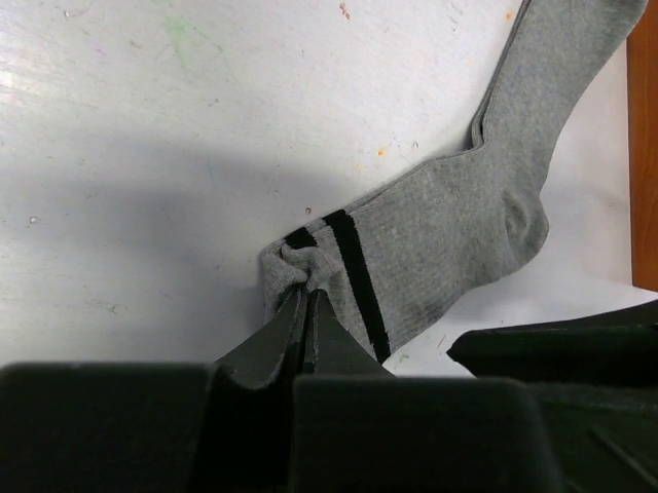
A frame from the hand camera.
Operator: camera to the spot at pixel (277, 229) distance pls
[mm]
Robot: 152 millimeters
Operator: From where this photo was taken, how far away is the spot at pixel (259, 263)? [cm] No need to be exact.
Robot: 15 centimeters
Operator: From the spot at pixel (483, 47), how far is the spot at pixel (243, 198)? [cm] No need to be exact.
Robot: 15 centimeters
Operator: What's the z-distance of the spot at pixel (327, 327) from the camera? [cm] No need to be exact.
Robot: 10 centimeters
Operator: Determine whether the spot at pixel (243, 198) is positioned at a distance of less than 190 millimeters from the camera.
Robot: yep
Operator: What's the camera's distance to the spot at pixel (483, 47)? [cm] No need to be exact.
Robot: 20 centimeters
